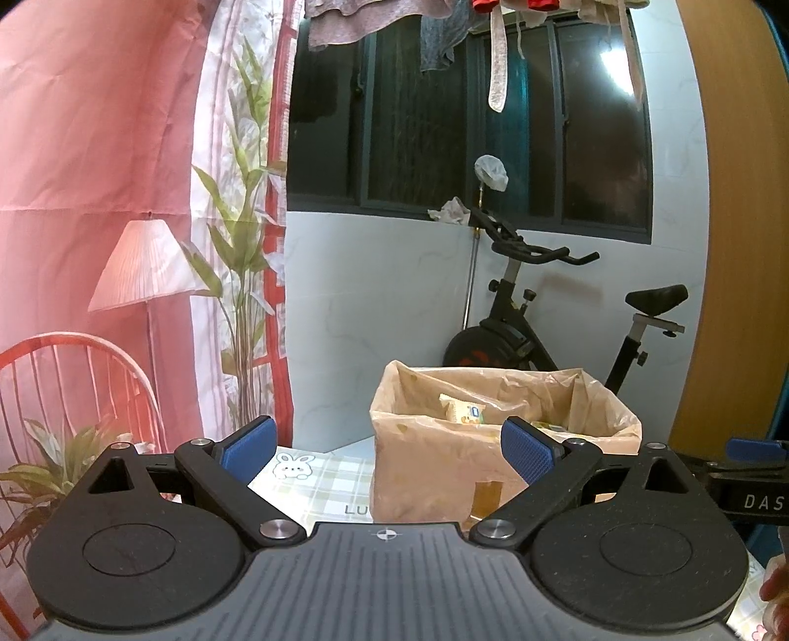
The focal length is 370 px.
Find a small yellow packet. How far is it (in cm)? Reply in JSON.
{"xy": [458, 410], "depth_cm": 43.2}
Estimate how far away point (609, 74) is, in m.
1.204
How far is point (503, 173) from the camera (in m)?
1.721
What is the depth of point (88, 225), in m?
0.326
